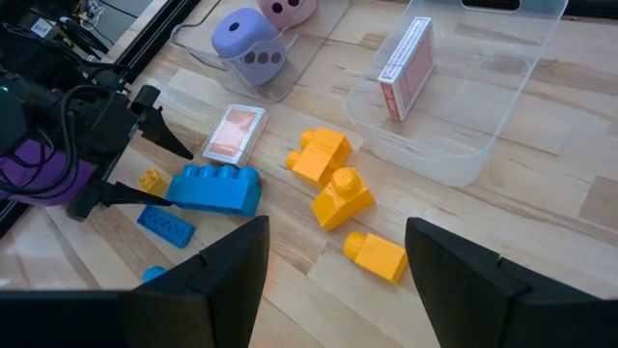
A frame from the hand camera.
Q: In the left-right direction, how far is the purple die near (247, 43) from the fingers (cm)? Leave out the unit. Positive means left.
A: 9.5
Q: How far forward along the gripper's axis does the purple die near (247, 43) sit relative to the gripper's fingertips (cm)? Leave out the unit.
A: 36.4
